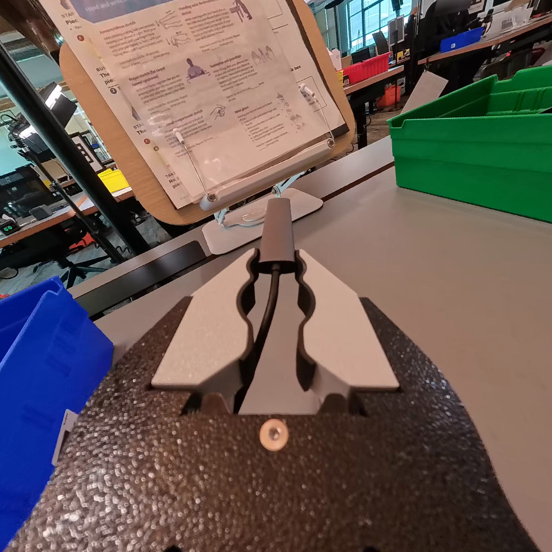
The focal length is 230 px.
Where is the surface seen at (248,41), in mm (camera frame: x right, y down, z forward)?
(-36, -315, 311)

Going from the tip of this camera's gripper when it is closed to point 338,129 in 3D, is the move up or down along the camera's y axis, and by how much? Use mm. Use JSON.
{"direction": "up", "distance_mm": 207}

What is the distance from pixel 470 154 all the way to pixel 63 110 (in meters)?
1.605

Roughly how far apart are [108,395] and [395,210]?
1.251 feet

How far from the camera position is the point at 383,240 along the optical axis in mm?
296

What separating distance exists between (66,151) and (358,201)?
2.169 ft

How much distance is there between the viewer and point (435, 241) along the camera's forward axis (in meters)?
0.269

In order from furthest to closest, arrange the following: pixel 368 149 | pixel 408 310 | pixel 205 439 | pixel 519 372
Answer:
pixel 368 149 → pixel 408 310 → pixel 519 372 → pixel 205 439

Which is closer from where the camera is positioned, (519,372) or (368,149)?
(519,372)

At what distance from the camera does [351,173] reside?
511mm

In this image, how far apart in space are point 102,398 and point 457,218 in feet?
1.206

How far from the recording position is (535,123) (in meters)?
0.206

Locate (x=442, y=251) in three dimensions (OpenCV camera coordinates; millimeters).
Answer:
(183, -27, 254)

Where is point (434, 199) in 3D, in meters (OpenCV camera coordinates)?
(0.230, -0.110, 0.336)

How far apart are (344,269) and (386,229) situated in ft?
0.312

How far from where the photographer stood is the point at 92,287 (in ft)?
1.439

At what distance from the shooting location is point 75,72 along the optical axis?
0.842 ft

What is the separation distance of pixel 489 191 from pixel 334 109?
9.28 inches

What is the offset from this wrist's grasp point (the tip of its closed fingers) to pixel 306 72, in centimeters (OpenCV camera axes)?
(4.5, -28.3, 18.5)

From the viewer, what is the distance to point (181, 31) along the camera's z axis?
0.286 meters

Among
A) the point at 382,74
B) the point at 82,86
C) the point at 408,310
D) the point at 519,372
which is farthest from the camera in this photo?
the point at 382,74

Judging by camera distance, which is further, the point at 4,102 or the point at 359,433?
the point at 4,102

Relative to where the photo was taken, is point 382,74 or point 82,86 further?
point 382,74

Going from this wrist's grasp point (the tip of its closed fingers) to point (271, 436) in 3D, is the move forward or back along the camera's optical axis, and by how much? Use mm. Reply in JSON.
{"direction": "back", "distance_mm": 101}

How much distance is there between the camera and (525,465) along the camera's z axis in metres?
0.121

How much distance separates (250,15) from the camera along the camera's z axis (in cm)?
31.0

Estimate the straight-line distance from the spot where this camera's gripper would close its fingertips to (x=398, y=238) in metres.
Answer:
0.211
